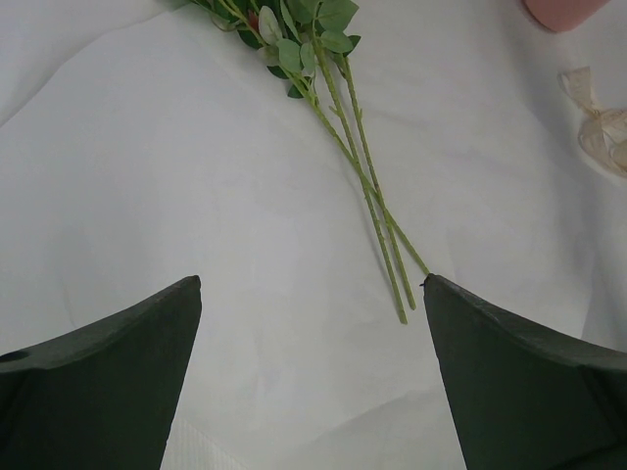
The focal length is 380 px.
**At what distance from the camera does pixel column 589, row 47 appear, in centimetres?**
The estimated depth of pixel column 589, row 47 from the camera is 60 cm.

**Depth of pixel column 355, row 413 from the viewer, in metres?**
From the lens, pixel column 355, row 413 is about 0.35 m away.

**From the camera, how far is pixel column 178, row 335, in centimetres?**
The camera sees pixel column 178, row 335 at a depth of 12 cm.

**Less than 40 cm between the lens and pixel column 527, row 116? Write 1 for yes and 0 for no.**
0

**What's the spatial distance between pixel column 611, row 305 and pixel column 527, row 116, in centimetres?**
distance from pixel column 611, row 305 to pixel column 527, row 116 is roughly 28 cm

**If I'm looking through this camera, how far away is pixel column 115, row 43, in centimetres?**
Pixel column 115, row 43 lies at roughly 34 cm from the camera.

